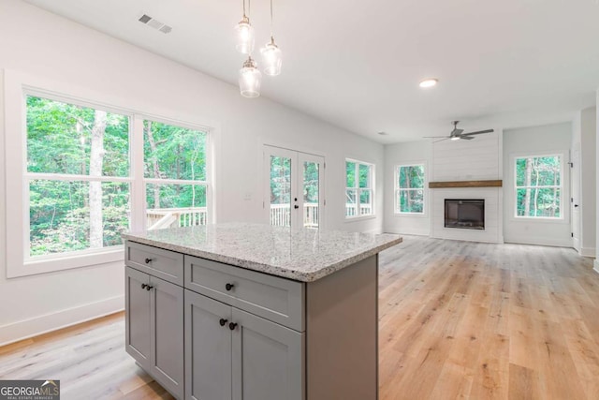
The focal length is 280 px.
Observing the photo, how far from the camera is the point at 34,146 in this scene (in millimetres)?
2438

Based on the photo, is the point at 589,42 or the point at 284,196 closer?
the point at 589,42

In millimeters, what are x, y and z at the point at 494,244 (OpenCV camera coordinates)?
(4631, 1044, 6645)

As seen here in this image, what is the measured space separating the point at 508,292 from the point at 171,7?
456 cm

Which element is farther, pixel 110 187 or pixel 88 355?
pixel 110 187

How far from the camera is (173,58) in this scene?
322cm

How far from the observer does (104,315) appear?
2.74 m

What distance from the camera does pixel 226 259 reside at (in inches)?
45.8

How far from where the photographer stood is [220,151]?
151 inches

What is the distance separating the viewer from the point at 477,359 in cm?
198

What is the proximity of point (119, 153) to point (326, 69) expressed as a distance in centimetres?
257

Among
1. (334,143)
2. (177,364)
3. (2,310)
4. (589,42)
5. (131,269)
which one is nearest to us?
(177,364)

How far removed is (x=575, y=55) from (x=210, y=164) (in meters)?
4.48

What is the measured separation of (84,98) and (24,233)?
1298 mm

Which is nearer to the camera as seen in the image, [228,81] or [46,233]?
[46,233]

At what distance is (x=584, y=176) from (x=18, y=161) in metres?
7.90

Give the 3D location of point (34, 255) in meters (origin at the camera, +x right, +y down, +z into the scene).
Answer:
(-2.31, 0.48, 2.44)

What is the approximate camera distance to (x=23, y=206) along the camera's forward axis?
7.68 ft

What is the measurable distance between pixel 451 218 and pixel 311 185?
4.22 meters

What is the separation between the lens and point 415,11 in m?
2.36

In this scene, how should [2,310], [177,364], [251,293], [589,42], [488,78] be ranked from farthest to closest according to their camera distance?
1. [488,78]
2. [589,42]
3. [2,310]
4. [177,364]
5. [251,293]

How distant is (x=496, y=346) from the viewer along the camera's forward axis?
215 cm

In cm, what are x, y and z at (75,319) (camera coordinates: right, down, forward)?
(-205, 110, 257)
